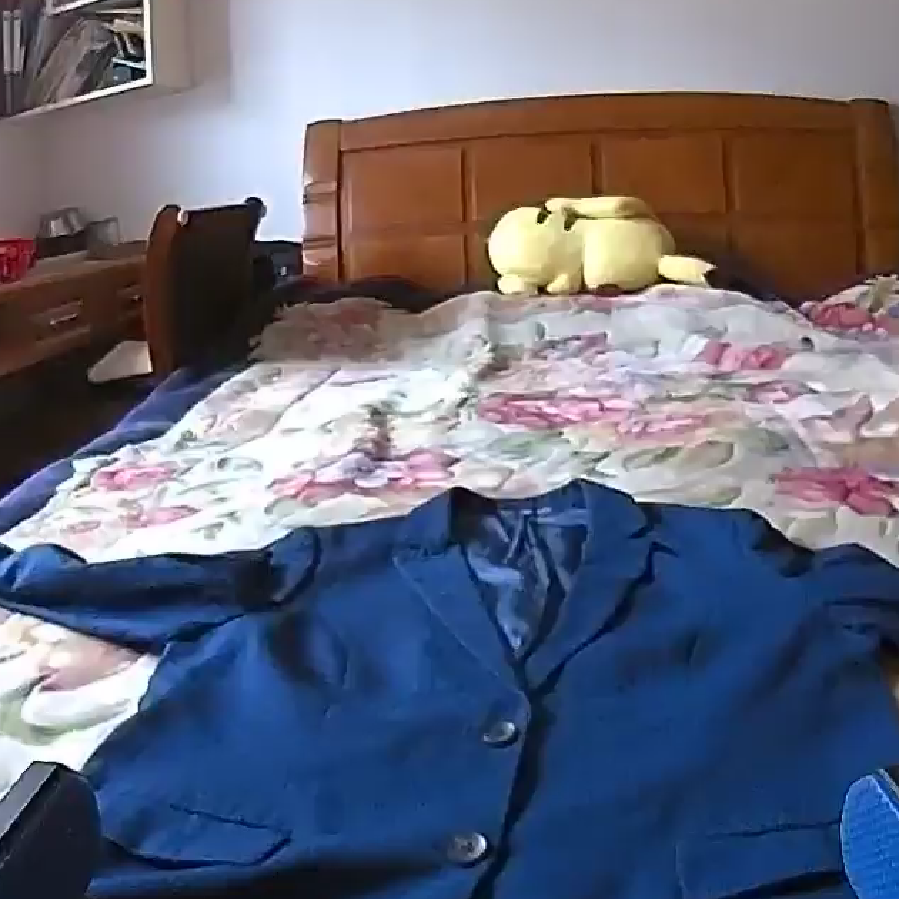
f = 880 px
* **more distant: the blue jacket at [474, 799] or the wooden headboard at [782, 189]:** The wooden headboard
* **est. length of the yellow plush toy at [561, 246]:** 0.4 meters
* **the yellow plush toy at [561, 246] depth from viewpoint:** 1.7 meters
